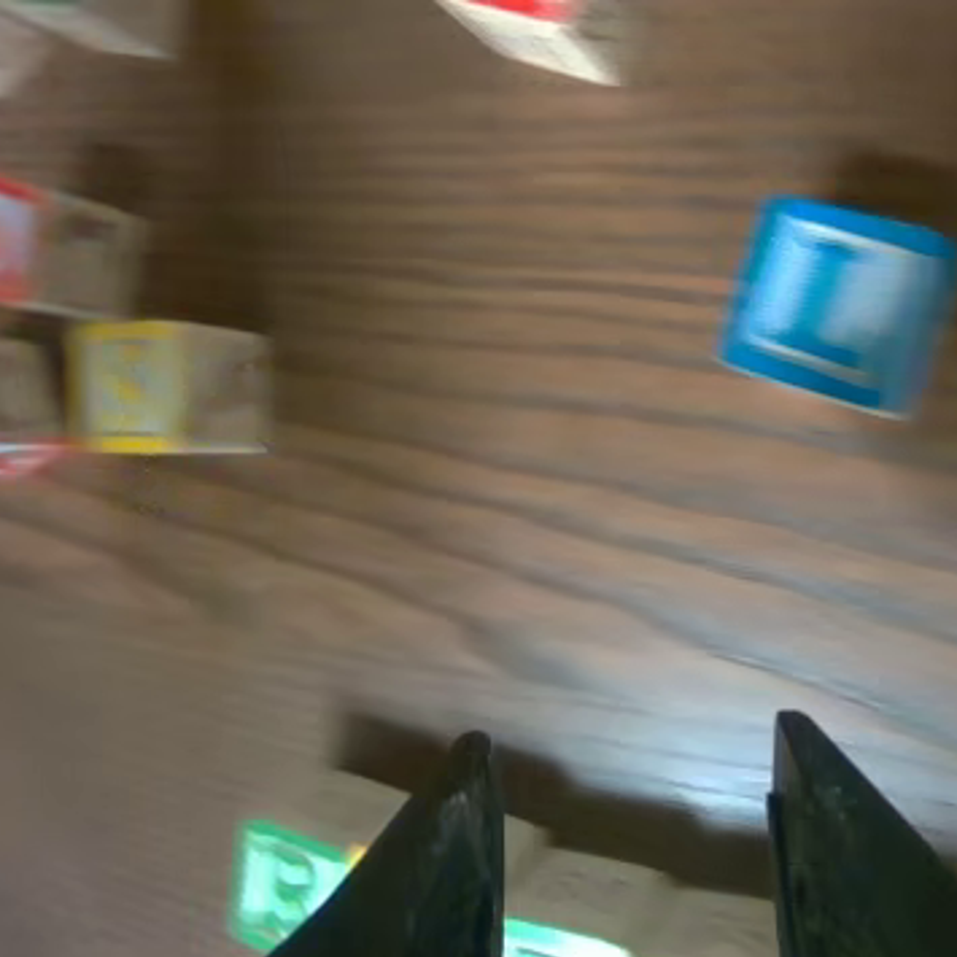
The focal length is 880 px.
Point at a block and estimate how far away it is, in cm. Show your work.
Position in the image: (850, 281)
Endpoints: (745, 273), (938, 332)
Size in pixels = sqrt((938 - 745)^2 + (332 - 273)^2) = 202 px
Physical size: about 3.3 cm
Distance from the camera = focal length * physical size / size in pixels = 880 * 3.3 / 202 = 14.4 cm
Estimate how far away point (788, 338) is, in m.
0.146
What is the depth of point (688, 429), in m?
0.184
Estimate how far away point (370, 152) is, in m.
0.209
